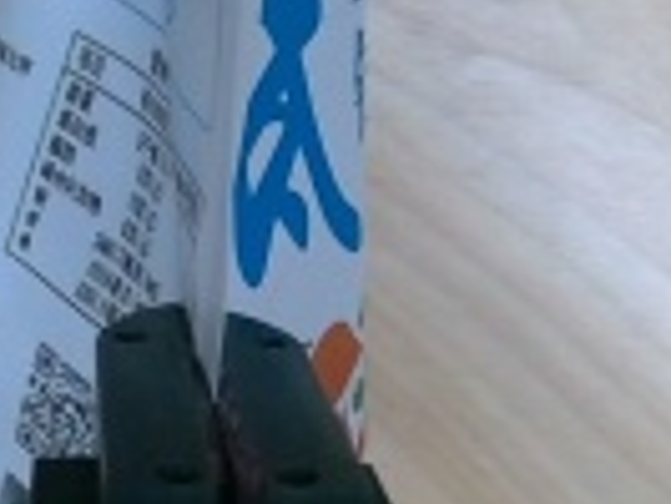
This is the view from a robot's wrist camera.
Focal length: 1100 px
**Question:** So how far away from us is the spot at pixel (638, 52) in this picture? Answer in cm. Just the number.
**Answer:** 24.8

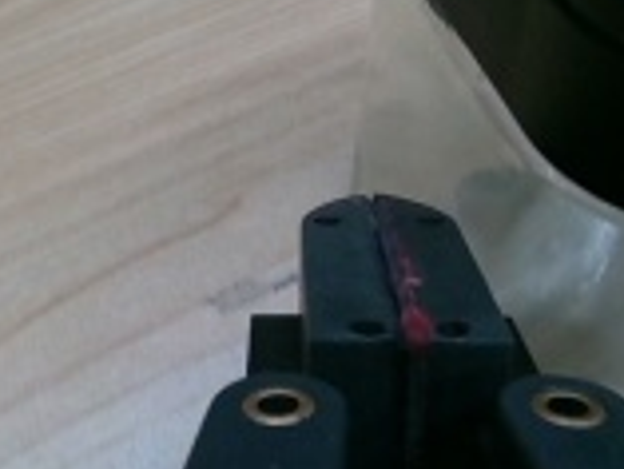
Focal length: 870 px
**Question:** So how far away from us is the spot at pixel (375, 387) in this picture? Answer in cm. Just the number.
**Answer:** 8.2

